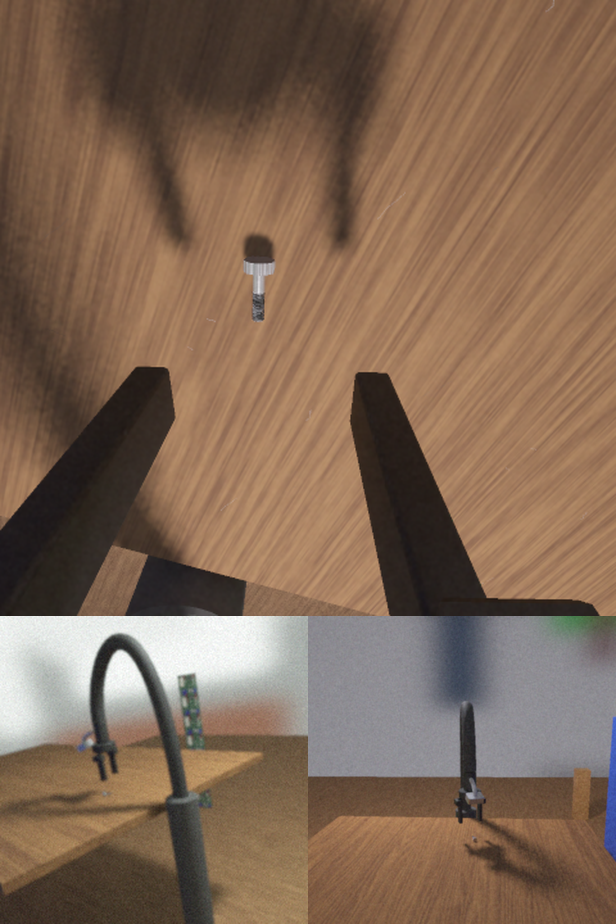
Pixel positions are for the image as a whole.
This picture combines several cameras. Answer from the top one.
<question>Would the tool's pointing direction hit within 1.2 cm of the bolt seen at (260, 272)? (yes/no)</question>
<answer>no</answer>
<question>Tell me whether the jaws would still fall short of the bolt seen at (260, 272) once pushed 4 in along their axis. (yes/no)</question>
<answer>no</answer>
